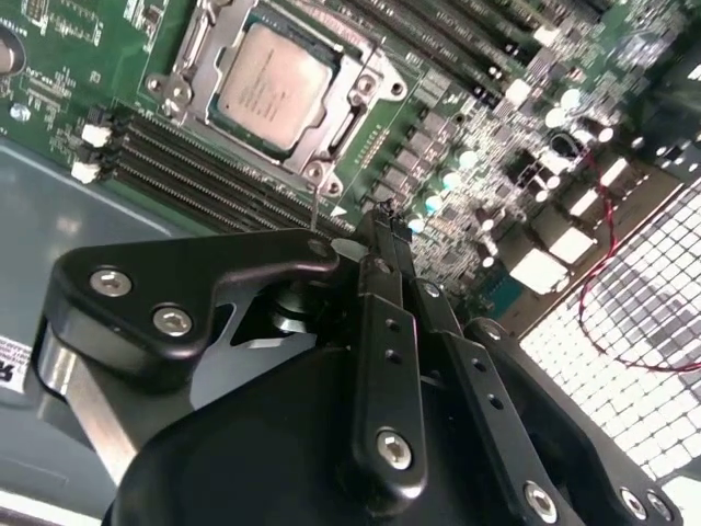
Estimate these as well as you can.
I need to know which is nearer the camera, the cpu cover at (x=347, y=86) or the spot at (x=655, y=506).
The spot at (x=655, y=506) is in front.
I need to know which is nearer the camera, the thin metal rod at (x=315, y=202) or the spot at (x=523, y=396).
The spot at (x=523, y=396) is in front.
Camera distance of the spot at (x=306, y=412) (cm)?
The spot at (x=306, y=412) sits about 7.2 cm away.
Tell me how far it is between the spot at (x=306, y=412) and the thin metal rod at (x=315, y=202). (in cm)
They're about 15.9 cm apart.
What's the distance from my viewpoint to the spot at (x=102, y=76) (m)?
Depth: 0.195 m.
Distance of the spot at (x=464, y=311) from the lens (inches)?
About 9.7 in from the camera.
